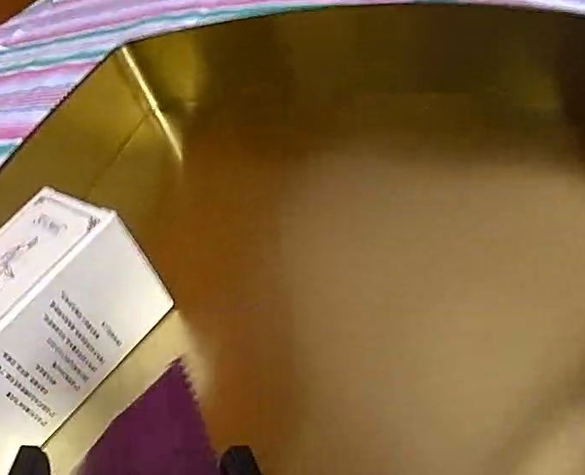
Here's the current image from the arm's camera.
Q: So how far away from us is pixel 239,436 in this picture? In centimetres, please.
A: Around 15.9 cm
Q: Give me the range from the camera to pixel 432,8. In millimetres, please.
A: Around 226 mm
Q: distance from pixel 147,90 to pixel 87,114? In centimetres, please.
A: Around 5.1 cm
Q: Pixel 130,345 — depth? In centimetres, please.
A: Around 18.4 cm
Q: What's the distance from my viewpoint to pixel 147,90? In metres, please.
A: Around 0.309 m
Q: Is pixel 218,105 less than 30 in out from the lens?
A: Yep
